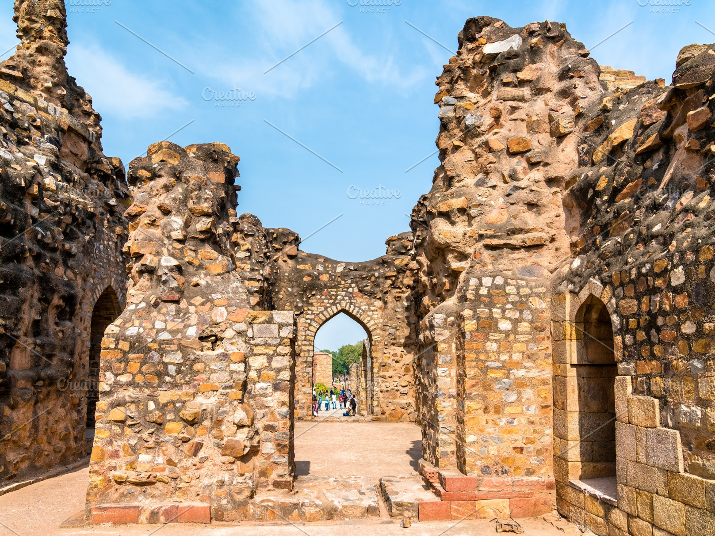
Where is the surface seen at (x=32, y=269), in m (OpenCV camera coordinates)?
(-4.85, 0.03, 7.40)

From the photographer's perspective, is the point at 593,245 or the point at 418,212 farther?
the point at 418,212

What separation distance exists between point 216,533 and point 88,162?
8.02 metres

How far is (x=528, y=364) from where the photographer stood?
5942mm

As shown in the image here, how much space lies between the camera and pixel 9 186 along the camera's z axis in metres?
7.01

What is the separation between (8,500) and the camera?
611 cm

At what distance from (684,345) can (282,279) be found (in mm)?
13254

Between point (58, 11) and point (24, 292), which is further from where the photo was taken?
point (58, 11)

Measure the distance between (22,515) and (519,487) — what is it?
18.3ft

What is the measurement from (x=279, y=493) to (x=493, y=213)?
4185mm

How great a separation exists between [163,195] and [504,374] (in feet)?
15.0

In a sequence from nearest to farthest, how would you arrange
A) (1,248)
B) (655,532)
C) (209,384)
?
(655,532) < (209,384) < (1,248)

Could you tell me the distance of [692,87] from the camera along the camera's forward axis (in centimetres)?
414

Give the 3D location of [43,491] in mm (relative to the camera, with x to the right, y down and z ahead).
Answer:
(-4210, 2996, 6629)

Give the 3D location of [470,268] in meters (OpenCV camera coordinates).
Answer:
(1.43, 0.01, 6.46)

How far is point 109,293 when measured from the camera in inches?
423

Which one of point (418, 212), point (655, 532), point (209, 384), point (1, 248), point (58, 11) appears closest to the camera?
point (655, 532)

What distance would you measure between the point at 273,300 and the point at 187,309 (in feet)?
33.9

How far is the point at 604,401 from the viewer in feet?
18.1

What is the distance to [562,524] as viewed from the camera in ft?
17.5

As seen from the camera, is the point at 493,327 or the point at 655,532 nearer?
the point at 655,532

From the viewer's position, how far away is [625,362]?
456 cm

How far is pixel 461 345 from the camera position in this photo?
605 centimetres
